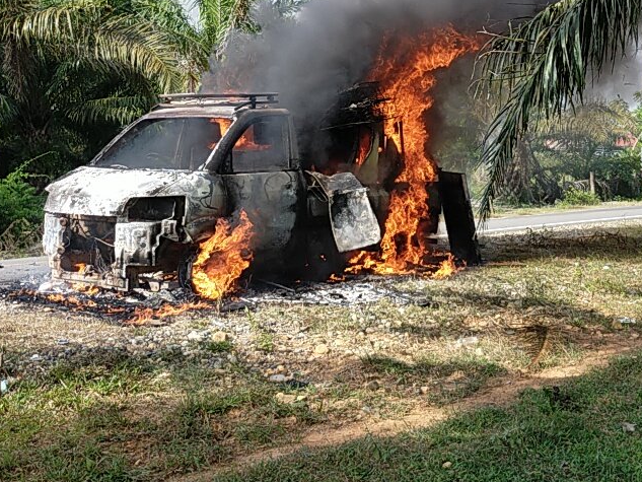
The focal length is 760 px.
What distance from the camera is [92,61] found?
14929mm

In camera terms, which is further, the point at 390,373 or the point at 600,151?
the point at 600,151

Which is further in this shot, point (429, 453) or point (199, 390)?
point (199, 390)

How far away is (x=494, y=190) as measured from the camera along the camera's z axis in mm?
7128

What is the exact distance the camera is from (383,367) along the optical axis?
18.4ft

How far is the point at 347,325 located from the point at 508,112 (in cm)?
229

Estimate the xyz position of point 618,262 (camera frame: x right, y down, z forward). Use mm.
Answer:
(4063, 299, 10064)

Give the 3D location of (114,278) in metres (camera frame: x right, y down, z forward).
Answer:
(-1.79, 0.32, 6.99)

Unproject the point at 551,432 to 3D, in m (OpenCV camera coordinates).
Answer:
(1.26, 1.04, 4.10)

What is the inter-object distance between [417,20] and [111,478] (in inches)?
268

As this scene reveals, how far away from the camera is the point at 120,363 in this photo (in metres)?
5.50

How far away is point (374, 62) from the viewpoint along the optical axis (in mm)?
9205

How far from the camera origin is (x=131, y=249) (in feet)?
22.2

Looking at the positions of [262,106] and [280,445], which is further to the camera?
[262,106]

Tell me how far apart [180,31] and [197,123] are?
30.5 ft

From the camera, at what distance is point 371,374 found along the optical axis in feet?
18.0

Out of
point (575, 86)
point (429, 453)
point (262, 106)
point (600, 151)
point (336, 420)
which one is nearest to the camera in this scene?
point (429, 453)

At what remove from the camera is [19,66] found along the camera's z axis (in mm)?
15219

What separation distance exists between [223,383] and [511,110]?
10.3ft

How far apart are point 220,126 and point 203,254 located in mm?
1458

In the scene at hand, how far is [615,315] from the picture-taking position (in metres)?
7.28

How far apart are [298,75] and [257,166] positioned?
1.86m

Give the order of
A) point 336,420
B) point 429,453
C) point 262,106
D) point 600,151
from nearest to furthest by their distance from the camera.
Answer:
point 429,453
point 336,420
point 262,106
point 600,151
